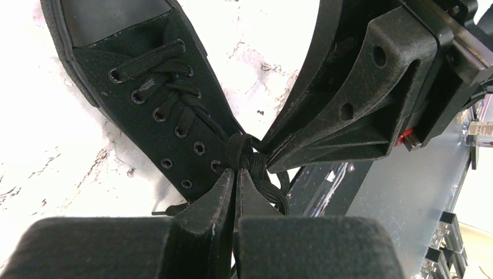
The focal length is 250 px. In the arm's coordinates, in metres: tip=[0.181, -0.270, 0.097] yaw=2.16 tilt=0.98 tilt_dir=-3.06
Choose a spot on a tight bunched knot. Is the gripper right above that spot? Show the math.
Tight bunched knot: pixel (239, 150)
Where the gripper would land: (214, 168)
Error right in the picture ≈ 0.004 m
Error up in the picture ≈ 0.014 m
Picture right, in the arm's axes = (cos(yaw), sin(yaw)) = (cos(2.16), sin(2.16)) = (-0.556, 0.831)
Picture up, in the arm's axes = (-sin(yaw), cos(yaw)) = (-0.831, -0.556)
Move = error right × picture right + error up × picture up = 0.004 × (-0.556, 0.831) + 0.014 × (-0.831, -0.556) = (-0.014, -0.004) m
Target = tip + move = (0.181, -0.270) + (-0.014, -0.004) = (0.167, -0.274) m
Distance to move = √((-0.014)² + (-0.004)²) = 0.015 m
Lined up (within 0.02 m)? 0.015 < 0.02, so yes
